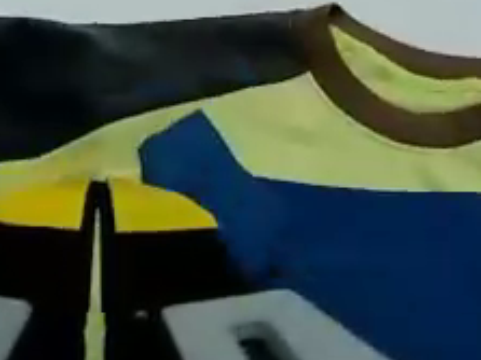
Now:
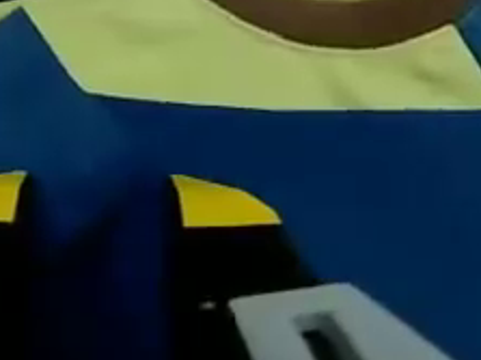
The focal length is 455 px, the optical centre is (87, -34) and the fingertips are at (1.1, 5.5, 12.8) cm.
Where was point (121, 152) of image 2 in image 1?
[274, 220]
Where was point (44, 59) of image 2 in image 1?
[219, 149]
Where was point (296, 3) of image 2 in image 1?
[401, 113]
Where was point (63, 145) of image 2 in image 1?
[234, 214]
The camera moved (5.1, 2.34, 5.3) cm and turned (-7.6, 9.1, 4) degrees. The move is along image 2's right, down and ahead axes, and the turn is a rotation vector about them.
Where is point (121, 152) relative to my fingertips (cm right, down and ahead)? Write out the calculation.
In image 1: (274, 220)
Lens distortion: too large to triangulate
Depth ≈ 13.1 cm
Right of the camera ≈ 1.1 cm
Down from the camera ≈ 5.7 cm
Offset = (right, down, depth) - fingertips = (1.1, 5.7, 13.1) - (1.1, 5.5, 12.8) = (0.0, 0.2, 0.3) cm
Between the fingers? yes
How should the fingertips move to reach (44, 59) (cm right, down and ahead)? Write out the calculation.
In image 1: (219, 149)
Lens distortion: too large to triangulate
Depth ≈ 16.2 cm
Right of the camera = (x - centre x) · depth / focal length = (44 - 87) · 16.2 / 455 = -1.5 cm
Down from the camera = (y - centre y) · depth / focal length = (59 - (-34)) · 16.2 / 455 = 3.3 cm
Offset = (right, down, depth) - fingertips = (-1.5, 3.3, 16.2) - (1.1, 5.5, 12.8) = (-2.6, -2.2, 3.4) cm
Between the fingers? no
